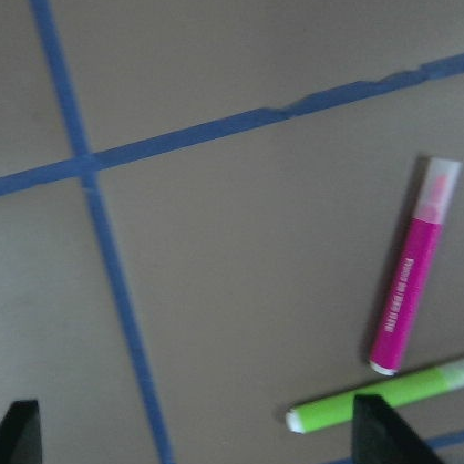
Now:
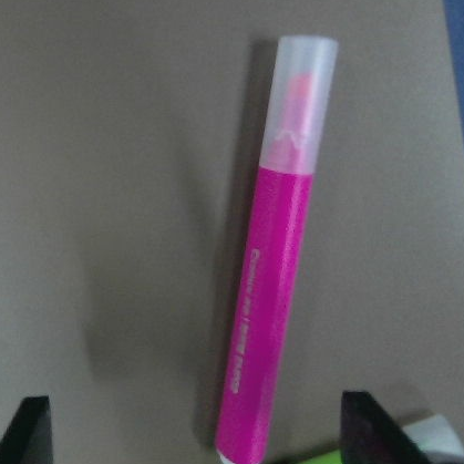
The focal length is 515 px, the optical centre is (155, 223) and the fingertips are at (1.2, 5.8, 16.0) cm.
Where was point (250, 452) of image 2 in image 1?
[393, 362]
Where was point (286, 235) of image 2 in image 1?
[426, 253]
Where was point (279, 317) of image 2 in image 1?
[417, 293]
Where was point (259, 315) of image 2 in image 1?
[409, 292]
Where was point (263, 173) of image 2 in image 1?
[416, 221]
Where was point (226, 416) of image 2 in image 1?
[381, 344]
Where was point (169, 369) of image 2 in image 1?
[349, 319]
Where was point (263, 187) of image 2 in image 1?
[414, 228]
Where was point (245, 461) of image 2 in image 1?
[389, 367]
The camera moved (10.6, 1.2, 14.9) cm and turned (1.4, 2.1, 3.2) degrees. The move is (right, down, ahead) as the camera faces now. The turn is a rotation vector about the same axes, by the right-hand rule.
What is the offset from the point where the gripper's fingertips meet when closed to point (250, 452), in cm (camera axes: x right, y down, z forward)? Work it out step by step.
Same point in image 1: (393, 362)
Lens distortion: small
With the camera's turn undone = (393, 362) rotated by (-1.4, -2.1, -3.2) degrees = (380, 360)
Shift in x = 380 - 250 = 130 px
Pixels from centre = 380 - 155 = 225 px
Depth = (focal length * move right - pixels from centre * move ahead) / shift = (515 * 10.6 - 225 * 14.9) / 130 = (5459 - 3352.5) / 130 = 2106.5 / 130 = 16.2 cm
Right of the camera = (x - centre x) * depth / focal length = (250 - 155) * 16.2 / 515 = 3.0 cm
Down from the camera = (y - centre y) * depth / focal length = (452 - 223) * 16.2 / 515 = 7.2 cm
Offset = (right, down, depth) - fingertips = (3.0, 7.2, 16.2) - (1.2, 5.8, 16.0) = (1.8, 1.4, 0.2) cm
Between the fingers? maybe
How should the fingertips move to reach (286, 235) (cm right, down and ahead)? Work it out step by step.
Same point in image 1: (426, 253)
Lens distortion: small
With the camera's turn undone = (426, 253) rotated by (-1.4, -2.1, -3.2) degrees = (404, 251)
Shift in x = 404 - 286 = 118 px
Pixels from centre = 404 - 155 = 249 px
Depth = (focal length * move right - pixels from centre * move ahead) / shift = (515 * 10.6 - 249 * 14.9) / 118 = (5459 - 3710.1) / 118 = 1748.9 / 118 = 14.8 cm
Right of the camera = (x - centre x) * depth / focal length = (286 - 155) * 14.8 / 515 = 3.8 cm
Down from the camera = (y - centre y) * depth / focal length = (235 - 223) * 14.8 / 515 = 0.3 cm
Offset = (right, down, depth) - fingertips = (3.8, 0.3, 14.8) - (1.2, 5.8, 16.0) = (2.6, -5.5, -1.2) cm
Between the fingers? no
